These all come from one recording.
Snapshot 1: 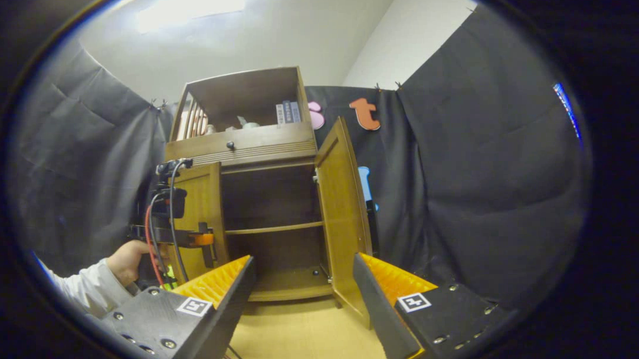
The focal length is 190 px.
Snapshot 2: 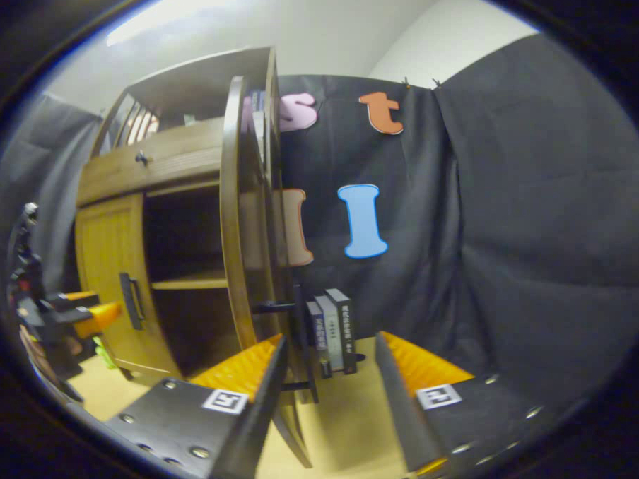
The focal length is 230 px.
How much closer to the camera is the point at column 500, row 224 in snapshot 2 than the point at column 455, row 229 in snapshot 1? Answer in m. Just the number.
0.162
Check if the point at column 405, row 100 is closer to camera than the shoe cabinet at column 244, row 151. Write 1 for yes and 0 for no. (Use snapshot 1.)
0
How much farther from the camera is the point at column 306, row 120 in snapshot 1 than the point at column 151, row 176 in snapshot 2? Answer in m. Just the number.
0.260
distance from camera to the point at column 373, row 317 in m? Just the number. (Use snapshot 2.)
0.660
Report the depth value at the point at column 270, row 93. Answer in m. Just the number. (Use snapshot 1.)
0.748
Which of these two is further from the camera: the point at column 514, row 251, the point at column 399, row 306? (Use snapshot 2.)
point at column 399, row 306
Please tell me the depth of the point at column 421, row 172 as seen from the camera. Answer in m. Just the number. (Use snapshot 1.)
0.836
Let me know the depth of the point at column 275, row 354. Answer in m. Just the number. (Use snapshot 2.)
0.116
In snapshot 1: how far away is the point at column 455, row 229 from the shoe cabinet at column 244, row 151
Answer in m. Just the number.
0.872
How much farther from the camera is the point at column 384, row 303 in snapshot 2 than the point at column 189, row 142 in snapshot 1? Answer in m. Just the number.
0.180
